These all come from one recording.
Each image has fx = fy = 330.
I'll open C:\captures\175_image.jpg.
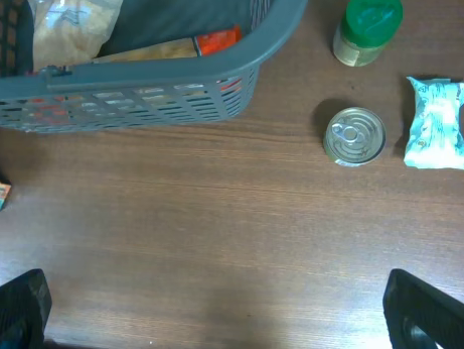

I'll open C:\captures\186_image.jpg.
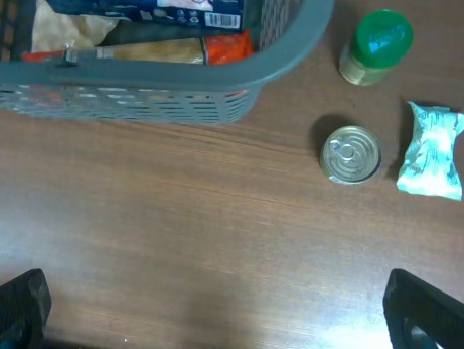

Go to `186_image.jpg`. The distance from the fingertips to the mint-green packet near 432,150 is 43.2 cm.
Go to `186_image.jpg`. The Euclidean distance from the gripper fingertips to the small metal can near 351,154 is 38.2 cm.
